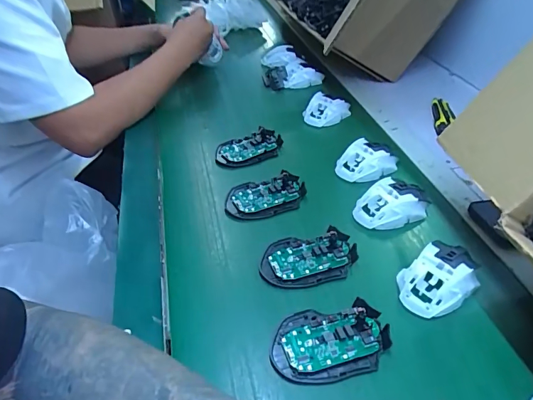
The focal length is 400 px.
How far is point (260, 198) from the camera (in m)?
0.543
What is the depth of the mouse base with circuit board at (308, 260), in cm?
46.8
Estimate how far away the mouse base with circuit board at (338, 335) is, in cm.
38.7
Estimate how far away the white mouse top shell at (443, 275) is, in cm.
44.3
